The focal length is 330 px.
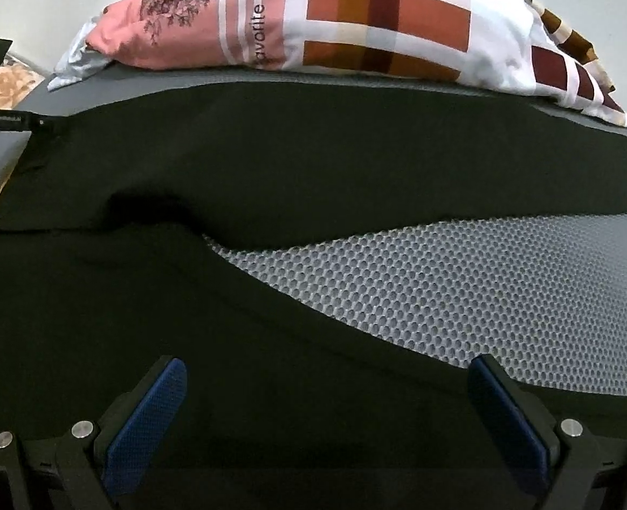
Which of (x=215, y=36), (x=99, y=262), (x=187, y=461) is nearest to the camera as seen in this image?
(x=187, y=461)

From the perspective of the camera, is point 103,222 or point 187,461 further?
point 103,222

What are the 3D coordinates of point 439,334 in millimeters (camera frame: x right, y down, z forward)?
(65, 41, 162)

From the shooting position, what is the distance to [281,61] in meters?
0.339

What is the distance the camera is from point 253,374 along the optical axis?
0.526ft

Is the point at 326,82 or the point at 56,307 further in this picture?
the point at 326,82

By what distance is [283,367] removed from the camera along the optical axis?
0.532 feet

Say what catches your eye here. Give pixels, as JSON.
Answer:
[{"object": "grey honeycomb mat", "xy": [490, 283]}]

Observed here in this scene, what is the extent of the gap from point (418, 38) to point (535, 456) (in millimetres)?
372

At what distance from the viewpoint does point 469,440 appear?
132 mm

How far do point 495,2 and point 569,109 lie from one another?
183 mm

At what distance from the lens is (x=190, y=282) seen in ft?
0.631

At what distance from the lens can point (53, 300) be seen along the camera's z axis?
182 mm

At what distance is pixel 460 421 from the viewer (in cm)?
13.8

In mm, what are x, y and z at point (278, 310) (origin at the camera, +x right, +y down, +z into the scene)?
(-19, 29, 177)

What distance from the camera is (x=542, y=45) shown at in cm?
28.7

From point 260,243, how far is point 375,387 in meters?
0.107

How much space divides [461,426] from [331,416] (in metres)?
0.064
